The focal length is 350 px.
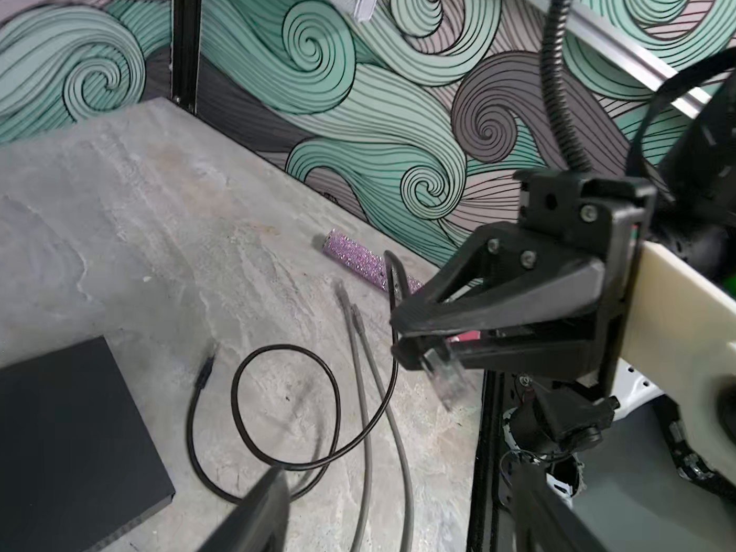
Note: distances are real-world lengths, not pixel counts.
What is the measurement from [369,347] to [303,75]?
18.47 inches

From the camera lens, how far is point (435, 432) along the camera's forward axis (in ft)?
1.470

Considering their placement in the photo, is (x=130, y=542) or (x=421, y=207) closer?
(x=130, y=542)

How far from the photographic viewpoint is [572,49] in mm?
480

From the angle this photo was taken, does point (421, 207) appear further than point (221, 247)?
Yes

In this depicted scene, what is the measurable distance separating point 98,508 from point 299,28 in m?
0.645

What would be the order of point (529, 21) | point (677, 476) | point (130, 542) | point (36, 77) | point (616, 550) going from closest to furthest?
point (130, 542) < point (616, 550) < point (529, 21) < point (36, 77) < point (677, 476)

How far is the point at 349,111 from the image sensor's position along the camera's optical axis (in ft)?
2.133

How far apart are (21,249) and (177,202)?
0.173 meters

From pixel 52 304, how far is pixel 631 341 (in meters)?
0.501

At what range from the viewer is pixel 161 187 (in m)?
0.545

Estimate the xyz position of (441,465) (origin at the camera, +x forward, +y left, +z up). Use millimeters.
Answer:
(424, -92, -216)

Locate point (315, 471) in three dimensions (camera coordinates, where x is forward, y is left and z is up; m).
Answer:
(0.373, 0.052, -0.190)

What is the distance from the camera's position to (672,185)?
0.168 metres

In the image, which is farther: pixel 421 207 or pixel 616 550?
pixel 421 207

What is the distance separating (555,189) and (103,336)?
409 millimetres

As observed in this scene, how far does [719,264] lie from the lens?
7.33 inches

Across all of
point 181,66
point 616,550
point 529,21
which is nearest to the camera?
point 616,550

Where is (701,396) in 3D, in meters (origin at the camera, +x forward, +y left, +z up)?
(0.100, -0.104, -0.035)

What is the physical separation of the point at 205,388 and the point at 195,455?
63mm

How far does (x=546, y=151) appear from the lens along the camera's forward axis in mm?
567

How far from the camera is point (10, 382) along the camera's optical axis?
1.052ft

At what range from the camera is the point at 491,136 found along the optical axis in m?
0.587
